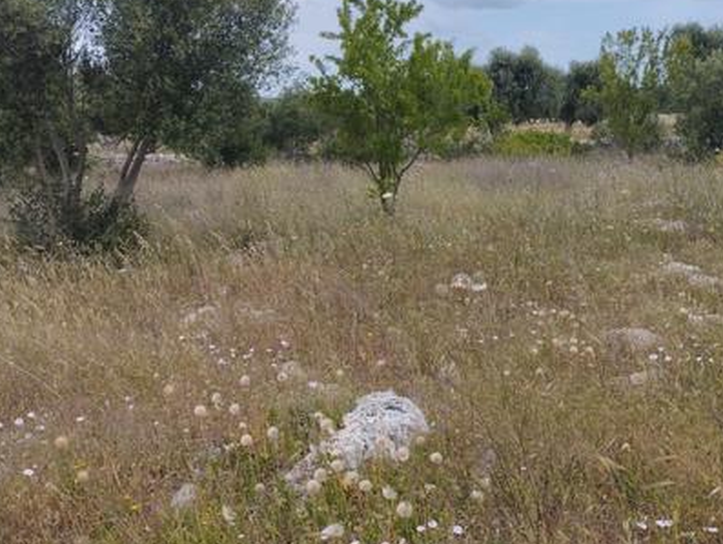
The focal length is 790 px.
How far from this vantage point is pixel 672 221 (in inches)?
354

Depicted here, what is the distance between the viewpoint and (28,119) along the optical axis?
385 inches

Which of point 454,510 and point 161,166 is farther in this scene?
point 161,166

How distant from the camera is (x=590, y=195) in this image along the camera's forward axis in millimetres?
10445

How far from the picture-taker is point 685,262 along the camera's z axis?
23.9 feet

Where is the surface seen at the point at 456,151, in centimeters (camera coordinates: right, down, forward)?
(264, -335, 2212)

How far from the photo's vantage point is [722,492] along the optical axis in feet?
10.0

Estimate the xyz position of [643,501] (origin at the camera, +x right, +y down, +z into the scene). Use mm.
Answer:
(1127, 916, 3138)

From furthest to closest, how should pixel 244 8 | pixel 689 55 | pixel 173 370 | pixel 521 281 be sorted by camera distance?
pixel 689 55 → pixel 244 8 → pixel 521 281 → pixel 173 370

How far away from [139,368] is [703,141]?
691 inches

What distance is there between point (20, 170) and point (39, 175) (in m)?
0.37

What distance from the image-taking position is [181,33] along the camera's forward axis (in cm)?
930

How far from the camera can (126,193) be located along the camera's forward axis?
33.2 feet

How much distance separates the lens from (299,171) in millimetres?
16542

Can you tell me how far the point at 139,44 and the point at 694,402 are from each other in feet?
24.4

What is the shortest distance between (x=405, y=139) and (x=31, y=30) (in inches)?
183

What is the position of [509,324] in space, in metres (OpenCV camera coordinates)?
(1.00, 0.36, 5.34)

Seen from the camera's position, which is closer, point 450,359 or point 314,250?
point 450,359

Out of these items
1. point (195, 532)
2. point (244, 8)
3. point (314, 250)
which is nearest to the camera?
point (195, 532)

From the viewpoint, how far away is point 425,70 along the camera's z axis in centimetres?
991

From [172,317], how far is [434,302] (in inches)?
79.0

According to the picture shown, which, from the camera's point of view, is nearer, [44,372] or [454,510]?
[454,510]

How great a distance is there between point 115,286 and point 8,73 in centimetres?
396
